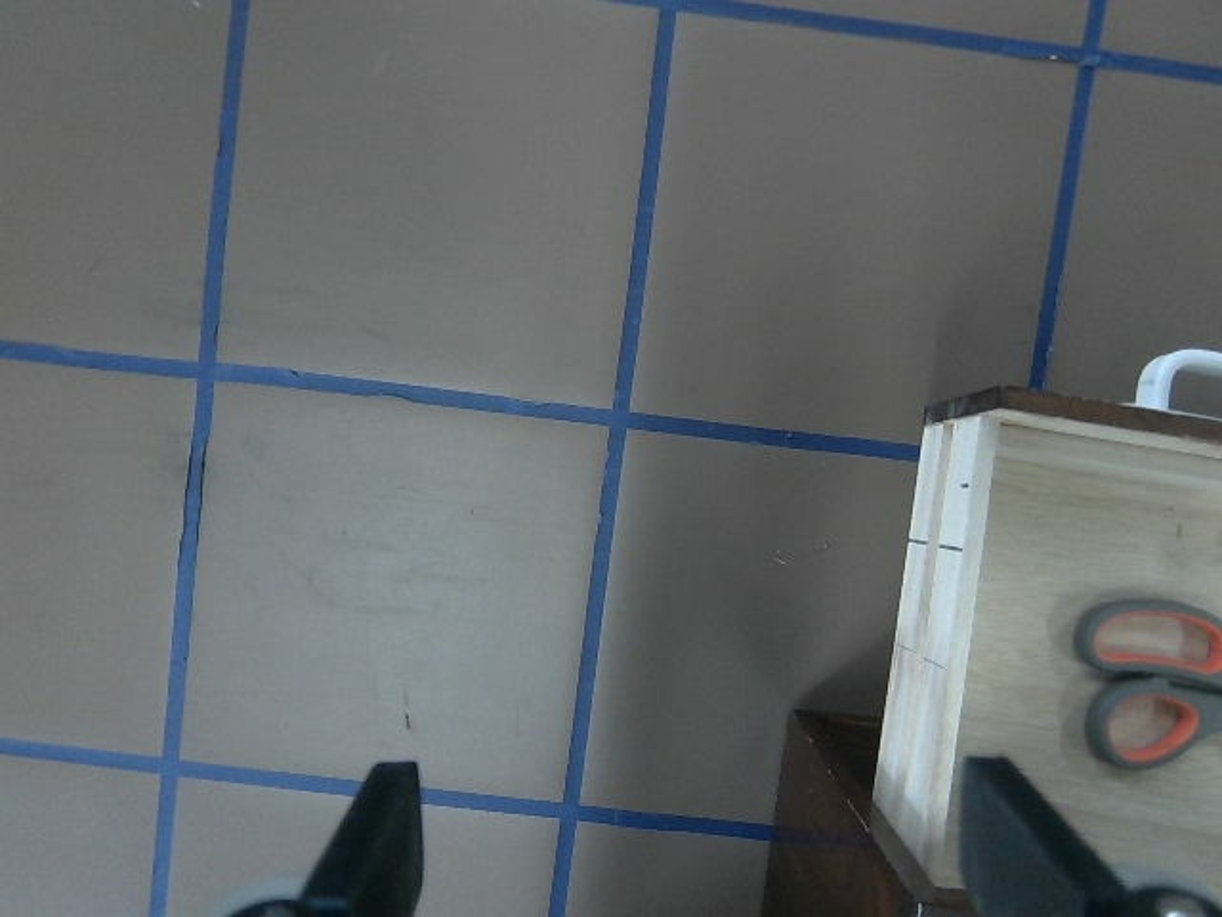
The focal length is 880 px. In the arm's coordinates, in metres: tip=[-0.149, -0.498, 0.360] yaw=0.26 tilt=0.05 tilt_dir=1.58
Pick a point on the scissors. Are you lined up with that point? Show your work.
Scissors: pixel (1159, 644)
Going straight down, the gripper lands at: (630, 521)
Offset right in the picture ≈ 0.243 m
Offset up in the picture ≈ -0.045 m
Picture right, in the arm's axes = (cos(yaw), sin(yaw)) = (cos(0.26), sin(0.26)) = (0.966, 0.257)
Picture up, in the arm's axes = (-sin(yaw), cos(yaw)) = (-0.257, 0.966)
Move = offset right × picture right + offset up × picture up = 0.243 × (0.966, 0.257) + (-0.045) × (-0.257, 0.966) = (0.246, 0.019) m
Goal = tip + move = (-0.149, -0.498) + (0.246, 0.019) = (0.097, -0.479) m
Length of the move = √(0.246² + 0.019²) = 0.247 m
Lined up (within 0.02 m)? 0.247 ≥ 0.02, so no
